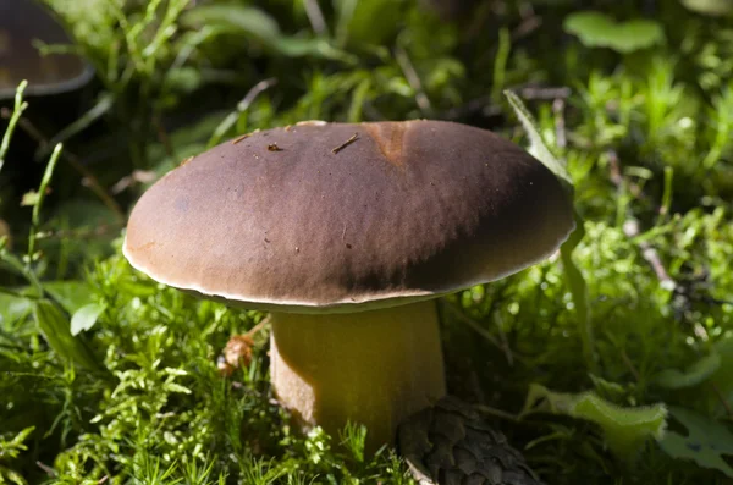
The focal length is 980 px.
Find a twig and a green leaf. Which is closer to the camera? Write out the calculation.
Twig: at (635, 227), depth ≈ 31.1 cm
Green leaf: at (573, 238), depth ≈ 22.7 cm
Depths: 22.7 < 31.1
Answer: green leaf
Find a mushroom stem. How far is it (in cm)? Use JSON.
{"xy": [358, 367], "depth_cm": 21.7}
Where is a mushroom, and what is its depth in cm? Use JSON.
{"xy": [351, 249], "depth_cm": 18.5}
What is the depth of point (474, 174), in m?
0.199
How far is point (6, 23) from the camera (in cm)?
39.0
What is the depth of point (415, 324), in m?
0.221
